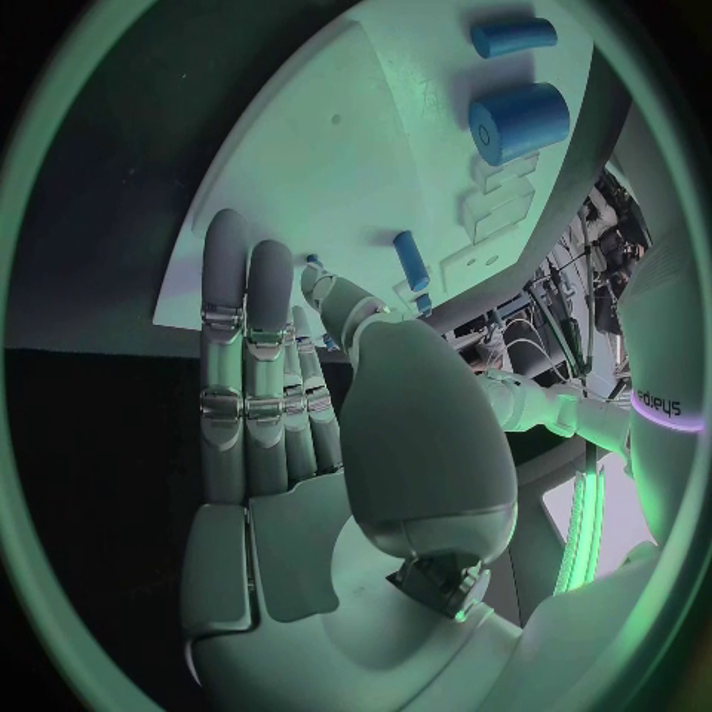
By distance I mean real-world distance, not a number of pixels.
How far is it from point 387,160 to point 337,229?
52 millimetres

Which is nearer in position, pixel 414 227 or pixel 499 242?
pixel 414 227

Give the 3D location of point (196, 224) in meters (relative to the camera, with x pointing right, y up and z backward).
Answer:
(-0.085, 0.058, -0.081)

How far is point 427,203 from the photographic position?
0.137 meters

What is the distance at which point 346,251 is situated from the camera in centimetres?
15.6

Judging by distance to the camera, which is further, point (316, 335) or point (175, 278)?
point (316, 335)

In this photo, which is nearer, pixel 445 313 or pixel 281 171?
pixel 281 171

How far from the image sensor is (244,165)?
0.070m

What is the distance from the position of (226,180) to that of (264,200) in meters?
0.024

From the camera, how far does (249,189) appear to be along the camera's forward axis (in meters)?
0.081

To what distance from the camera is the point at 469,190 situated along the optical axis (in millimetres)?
130

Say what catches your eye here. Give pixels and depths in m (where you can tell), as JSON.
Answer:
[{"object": "thick cylinder", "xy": [521, 122]}, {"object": "peg", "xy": [411, 257], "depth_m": 0.140}]

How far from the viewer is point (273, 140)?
0.066 metres

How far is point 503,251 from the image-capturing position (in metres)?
0.239

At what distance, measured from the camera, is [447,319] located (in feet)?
1.732

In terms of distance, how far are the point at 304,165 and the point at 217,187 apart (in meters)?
0.045

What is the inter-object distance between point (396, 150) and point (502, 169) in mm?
90

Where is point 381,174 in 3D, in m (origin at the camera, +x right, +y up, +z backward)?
(0.019, 0.089, -0.103)
